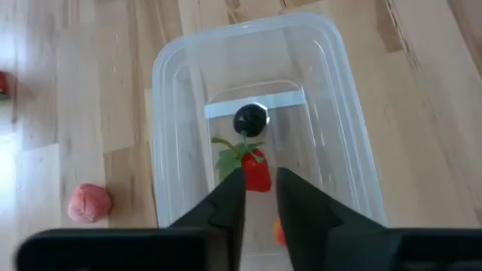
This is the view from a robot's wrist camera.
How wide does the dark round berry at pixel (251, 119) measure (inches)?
1.0 inches or so.

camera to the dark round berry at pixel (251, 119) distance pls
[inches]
It's 7.1 inches away.

